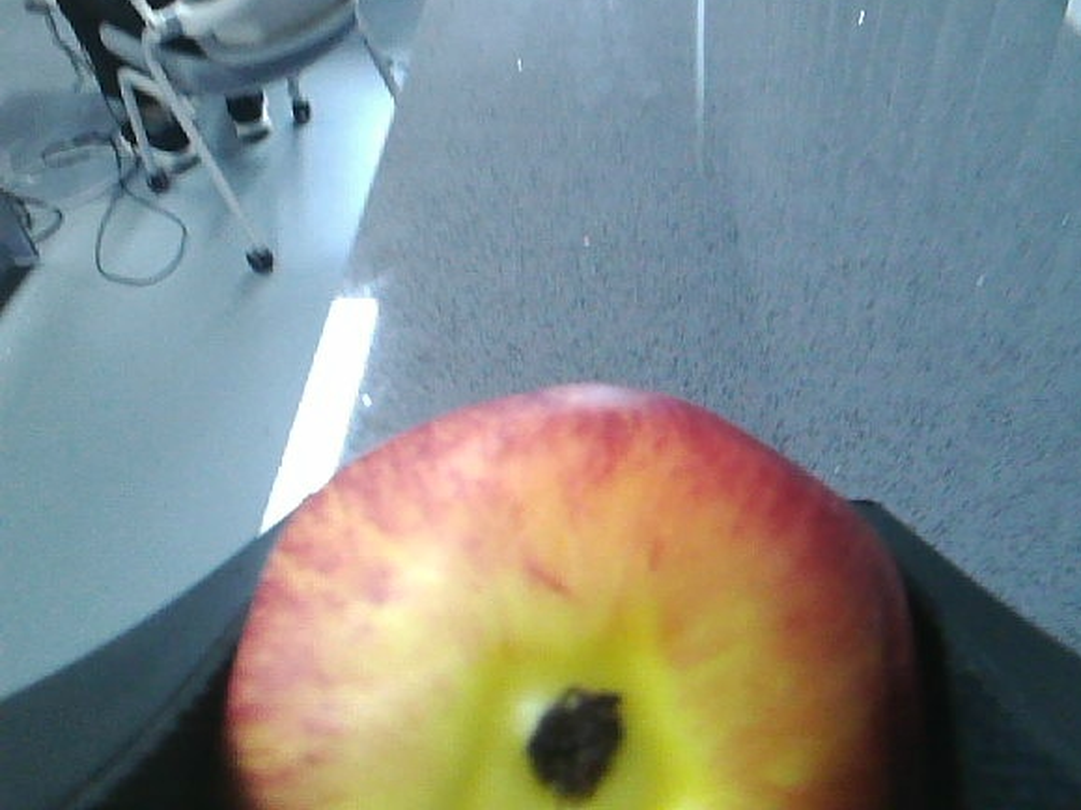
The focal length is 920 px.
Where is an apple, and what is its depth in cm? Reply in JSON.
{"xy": [574, 596], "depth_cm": 7.9}
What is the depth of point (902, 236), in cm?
67.2
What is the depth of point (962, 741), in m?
0.08
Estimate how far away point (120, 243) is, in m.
2.23
